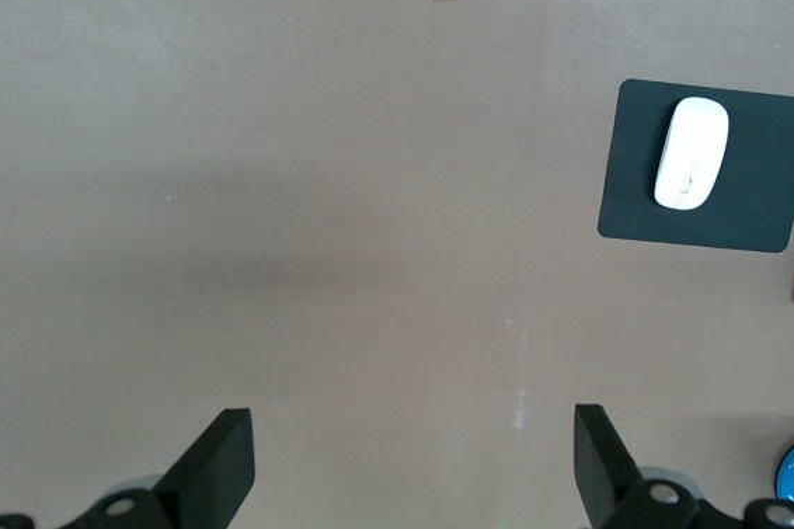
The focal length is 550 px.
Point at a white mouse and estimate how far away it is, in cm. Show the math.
Pixel: (700, 124)
Endpoints: (679, 210), (706, 100)
Apparent size = sqrt((706 - 679)^2 + (210 - 100)^2) = 113 px
Real size ≈ 11.1 cm
Depth = focal length * real size / apparent size = 550 * 11.1 / 113 = 54.0 cm
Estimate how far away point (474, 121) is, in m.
0.539
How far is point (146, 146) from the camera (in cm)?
53.8
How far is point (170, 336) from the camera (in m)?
0.584
